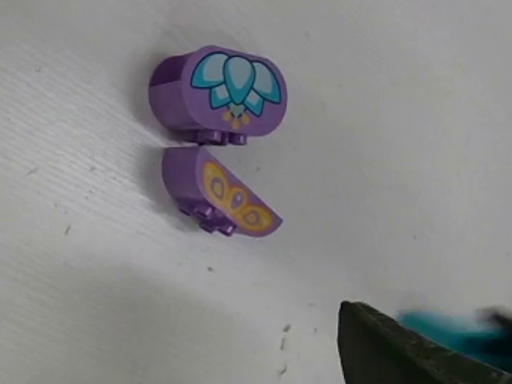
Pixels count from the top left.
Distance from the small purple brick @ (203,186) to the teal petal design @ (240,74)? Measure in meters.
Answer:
0.057 metres
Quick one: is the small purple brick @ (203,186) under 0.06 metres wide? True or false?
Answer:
true
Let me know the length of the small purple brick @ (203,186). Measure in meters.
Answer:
0.061 metres
